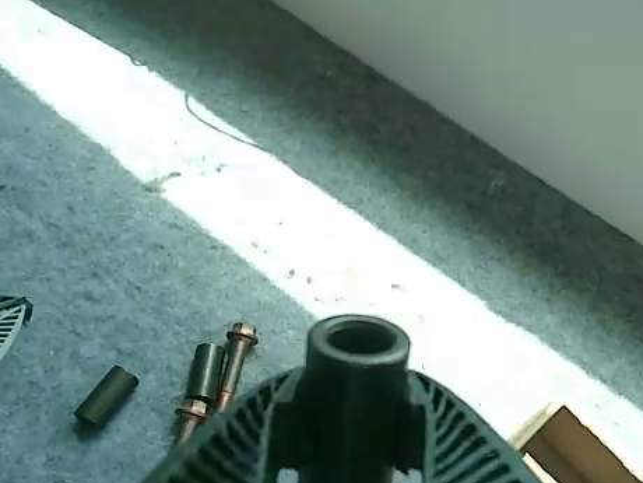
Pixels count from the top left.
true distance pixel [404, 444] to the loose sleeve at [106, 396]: 11.4 in
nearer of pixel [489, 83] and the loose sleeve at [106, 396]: The loose sleeve at [106, 396]
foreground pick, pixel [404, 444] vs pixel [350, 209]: Pixel [404, 444]
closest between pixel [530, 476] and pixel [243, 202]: Pixel [530, 476]
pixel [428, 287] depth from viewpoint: 17.8 in
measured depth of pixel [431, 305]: 17.5 in
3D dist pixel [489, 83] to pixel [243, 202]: 8.6 in
